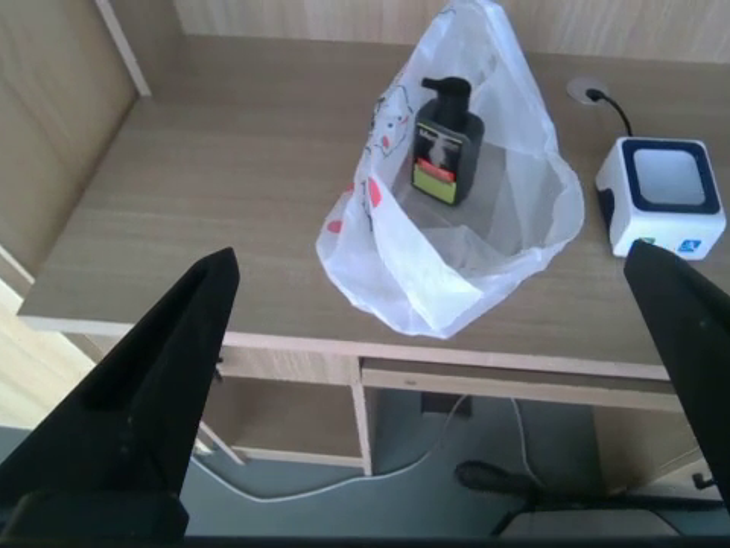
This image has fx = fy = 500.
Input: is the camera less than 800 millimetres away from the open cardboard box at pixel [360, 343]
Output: I can't find the open cardboard box in this picture.
Input: Can the camera see the shopping bag right now?
Output: Yes
